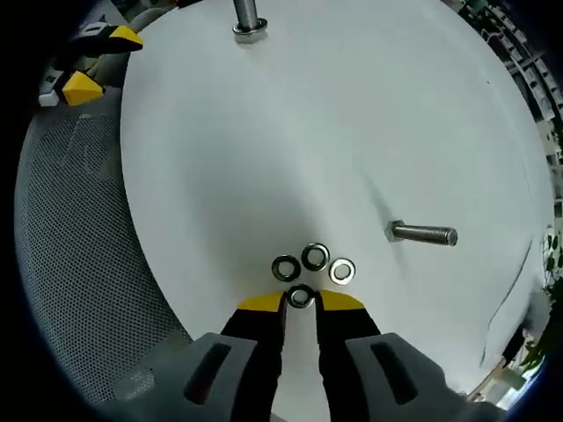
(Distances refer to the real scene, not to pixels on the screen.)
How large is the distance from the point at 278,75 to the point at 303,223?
0.417 ft

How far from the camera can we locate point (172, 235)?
0.124 m

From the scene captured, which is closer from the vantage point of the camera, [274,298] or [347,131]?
[274,298]

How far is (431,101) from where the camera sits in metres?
0.129

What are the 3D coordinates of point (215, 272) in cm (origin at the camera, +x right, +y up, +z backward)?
(-5.6, -4.5, -12.3)

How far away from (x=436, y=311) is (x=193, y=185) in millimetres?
248

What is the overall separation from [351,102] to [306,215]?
100 millimetres

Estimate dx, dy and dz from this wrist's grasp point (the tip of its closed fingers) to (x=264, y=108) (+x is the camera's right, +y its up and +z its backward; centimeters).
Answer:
(-3.3, 13.4, 0.0)

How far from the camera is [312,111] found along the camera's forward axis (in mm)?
128

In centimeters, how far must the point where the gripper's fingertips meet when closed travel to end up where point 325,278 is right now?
1.4

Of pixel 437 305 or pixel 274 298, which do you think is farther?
pixel 437 305

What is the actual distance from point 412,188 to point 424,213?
0.077ft

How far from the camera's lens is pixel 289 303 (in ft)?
0.398

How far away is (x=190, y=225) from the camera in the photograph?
0.125m

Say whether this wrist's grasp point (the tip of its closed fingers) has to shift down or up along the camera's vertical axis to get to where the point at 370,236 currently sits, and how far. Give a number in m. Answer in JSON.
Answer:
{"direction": "up", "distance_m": 0.037}

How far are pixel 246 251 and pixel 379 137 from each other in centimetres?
13.1

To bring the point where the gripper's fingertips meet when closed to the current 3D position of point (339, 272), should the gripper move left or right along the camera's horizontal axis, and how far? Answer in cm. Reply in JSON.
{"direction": "right", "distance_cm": 2.2}

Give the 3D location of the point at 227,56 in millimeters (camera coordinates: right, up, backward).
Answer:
(-66, 155, -131)

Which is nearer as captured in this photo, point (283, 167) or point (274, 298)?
point (274, 298)

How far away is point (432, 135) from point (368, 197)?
0.098 metres

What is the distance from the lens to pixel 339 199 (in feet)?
0.411

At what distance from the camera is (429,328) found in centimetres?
12.1

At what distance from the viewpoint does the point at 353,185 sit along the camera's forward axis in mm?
126

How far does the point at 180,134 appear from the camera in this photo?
0.418 ft

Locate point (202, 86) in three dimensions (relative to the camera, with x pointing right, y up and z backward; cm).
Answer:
(-8.3, 11.5, -12.9)
